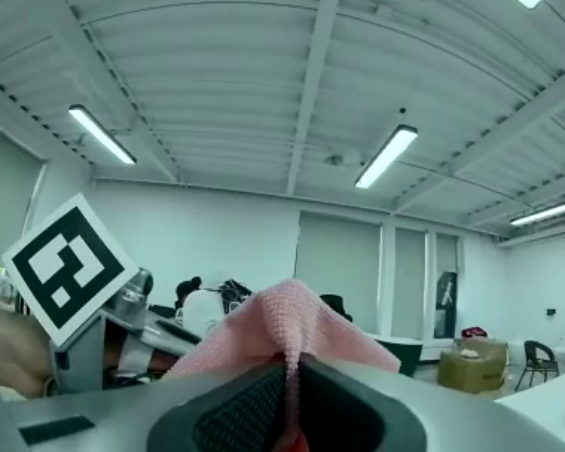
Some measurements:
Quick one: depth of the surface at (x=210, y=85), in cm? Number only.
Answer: 190.7
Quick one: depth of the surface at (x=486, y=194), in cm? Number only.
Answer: 276.8
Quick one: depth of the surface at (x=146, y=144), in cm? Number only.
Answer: 251.6
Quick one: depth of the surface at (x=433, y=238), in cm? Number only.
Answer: 372.1
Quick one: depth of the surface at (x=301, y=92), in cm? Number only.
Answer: 190.1
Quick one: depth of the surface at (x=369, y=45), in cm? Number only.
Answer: 134.5
